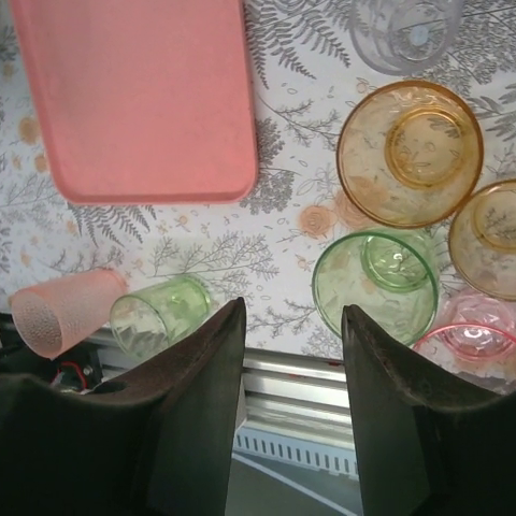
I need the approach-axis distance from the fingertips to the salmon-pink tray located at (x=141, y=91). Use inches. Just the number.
11.8
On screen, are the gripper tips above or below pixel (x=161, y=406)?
above
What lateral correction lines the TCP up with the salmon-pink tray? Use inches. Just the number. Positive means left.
+5.9
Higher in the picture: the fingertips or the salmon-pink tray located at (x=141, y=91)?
the salmon-pink tray located at (x=141, y=91)
